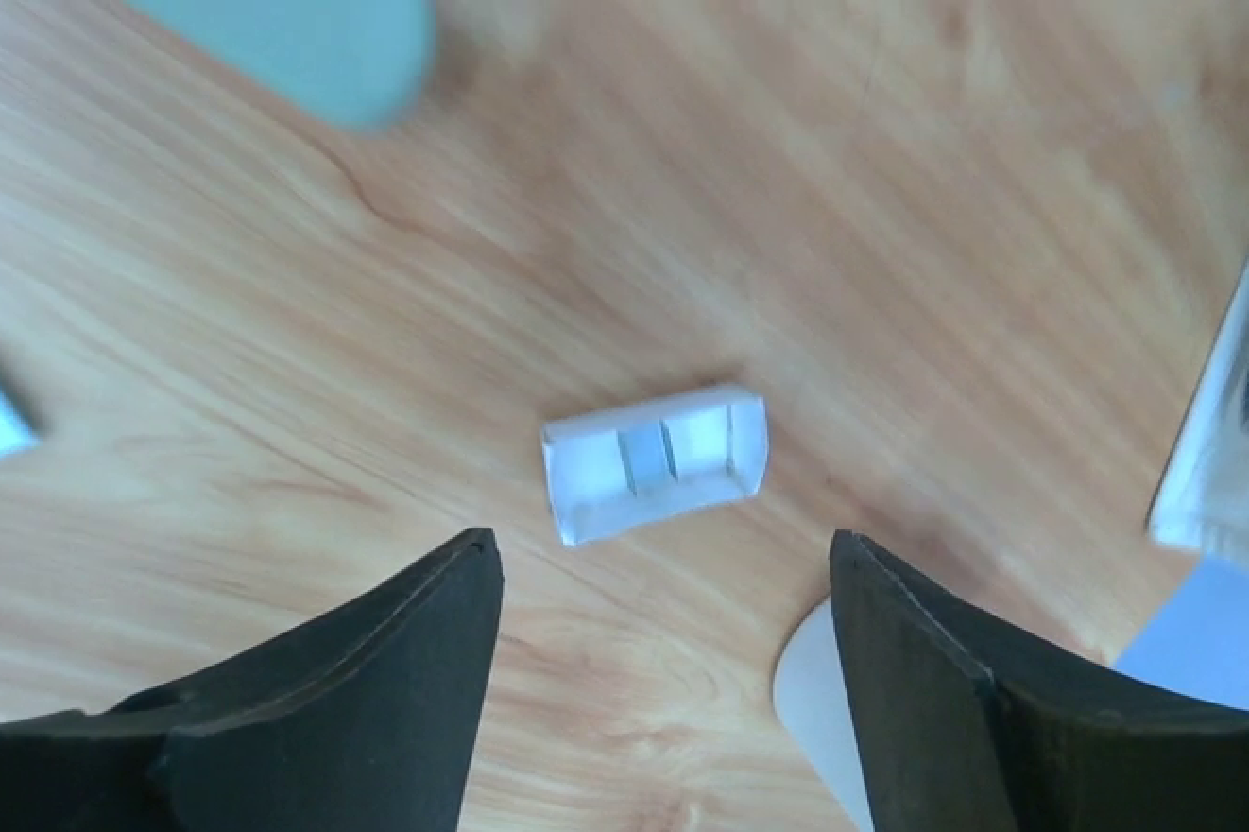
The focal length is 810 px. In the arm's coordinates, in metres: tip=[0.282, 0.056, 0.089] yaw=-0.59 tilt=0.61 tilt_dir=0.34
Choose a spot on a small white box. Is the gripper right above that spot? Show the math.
Small white box: at (658, 458)
Where the gripper would land: (555, 436)
Offset right in the image ~ 0.027 m
Offset up in the image ~ -0.010 m
Image right, in the arm's axes = (cos(yaw), sin(yaw)) = (cos(-0.59), sin(-0.59)) = (0.831, -0.556)
Image up, in the arm's axes = (-sin(yaw), cos(yaw)) = (0.556, 0.831)
Move = offset right * image right + offset up * image up = 0.027 * (0.831, -0.556) + (-0.010) * (0.556, 0.831) = (0.017, -0.023) m
New position = tip + move = (0.282, 0.056) + (0.017, -0.023) = (0.299, 0.033) m
Distance to move = sqrt(0.017**2 + (-0.023)**2) = 0.029 m
Lined up (within 0.02 m)? 0.029 >= 0.02, so no
